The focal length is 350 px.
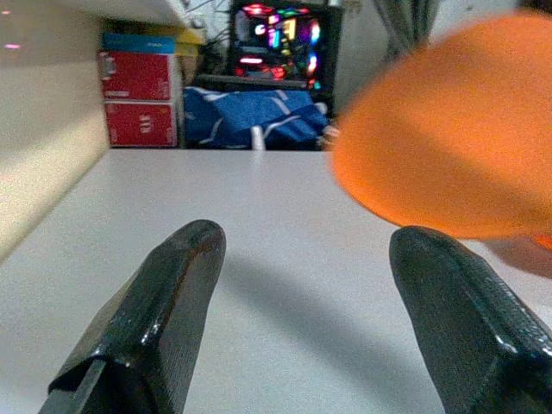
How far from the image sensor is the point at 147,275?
6.9 centimetres

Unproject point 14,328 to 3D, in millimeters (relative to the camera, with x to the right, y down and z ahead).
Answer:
(-221, 102, 291)

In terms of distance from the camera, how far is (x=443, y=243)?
81mm

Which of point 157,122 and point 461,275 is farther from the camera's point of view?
point 157,122

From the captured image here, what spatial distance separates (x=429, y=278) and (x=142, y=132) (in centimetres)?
85.3

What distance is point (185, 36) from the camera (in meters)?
0.906

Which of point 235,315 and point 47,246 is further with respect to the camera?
point 47,246

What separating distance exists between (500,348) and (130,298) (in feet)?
0.210

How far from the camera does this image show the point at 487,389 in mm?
60

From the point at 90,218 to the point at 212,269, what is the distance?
1.471ft

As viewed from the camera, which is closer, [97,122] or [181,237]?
[181,237]

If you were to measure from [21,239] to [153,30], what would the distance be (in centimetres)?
67.1

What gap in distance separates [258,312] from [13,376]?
188 mm

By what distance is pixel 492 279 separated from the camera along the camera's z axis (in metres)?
0.067

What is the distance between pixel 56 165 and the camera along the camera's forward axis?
21.14 inches

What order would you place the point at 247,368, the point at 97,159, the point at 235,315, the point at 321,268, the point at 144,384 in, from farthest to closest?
the point at 97,159
the point at 321,268
the point at 235,315
the point at 247,368
the point at 144,384

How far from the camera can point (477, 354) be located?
0.206 ft

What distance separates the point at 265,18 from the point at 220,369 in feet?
4.093

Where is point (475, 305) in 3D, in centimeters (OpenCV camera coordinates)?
(3.6, 1.8, 6.3)

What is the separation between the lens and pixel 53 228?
44.2 centimetres

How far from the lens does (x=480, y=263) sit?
0.072m

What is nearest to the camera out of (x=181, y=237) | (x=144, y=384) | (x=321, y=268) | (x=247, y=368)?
(x=144, y=384)

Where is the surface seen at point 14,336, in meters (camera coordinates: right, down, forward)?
(-0.214, 0.106, 0.282)
